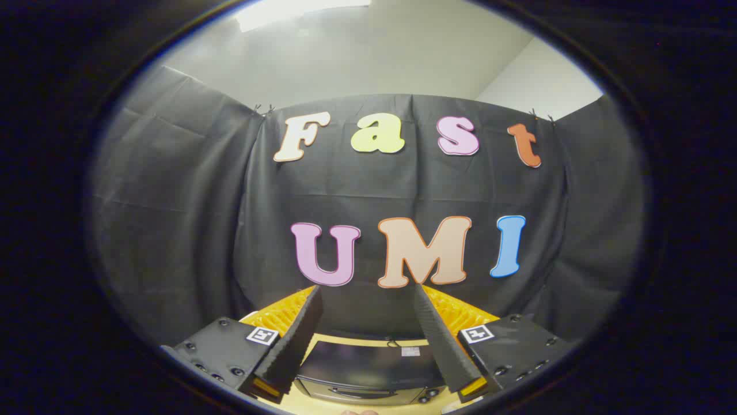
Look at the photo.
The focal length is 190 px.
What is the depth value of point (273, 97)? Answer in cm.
About 104.9 cm from the camera.
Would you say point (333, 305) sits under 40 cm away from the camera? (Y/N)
N
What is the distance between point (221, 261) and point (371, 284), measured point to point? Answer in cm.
Just about 72.0 cm.
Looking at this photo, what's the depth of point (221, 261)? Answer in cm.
Roughly 65.7 cm.
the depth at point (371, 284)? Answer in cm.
Maybe 70.3 cm.
